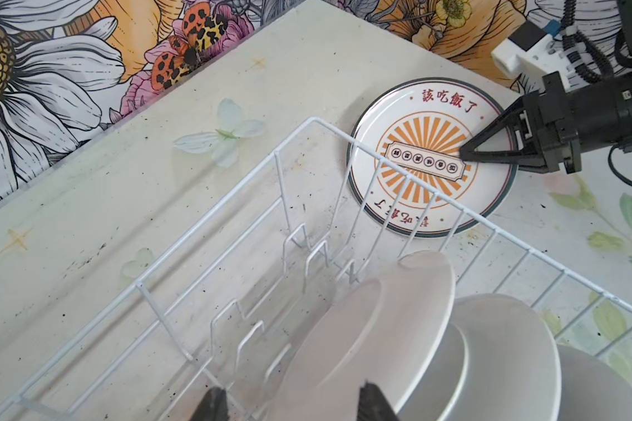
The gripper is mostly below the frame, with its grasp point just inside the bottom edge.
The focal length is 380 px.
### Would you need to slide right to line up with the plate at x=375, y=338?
yes

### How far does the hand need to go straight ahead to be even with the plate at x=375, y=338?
9.2 cm

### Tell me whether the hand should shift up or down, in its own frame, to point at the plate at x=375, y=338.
down

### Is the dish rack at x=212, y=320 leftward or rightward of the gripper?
left

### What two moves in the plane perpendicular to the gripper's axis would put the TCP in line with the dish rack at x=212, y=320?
7.1 cm left and 16.4 cm down

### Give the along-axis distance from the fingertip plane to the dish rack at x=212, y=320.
20.1 cm

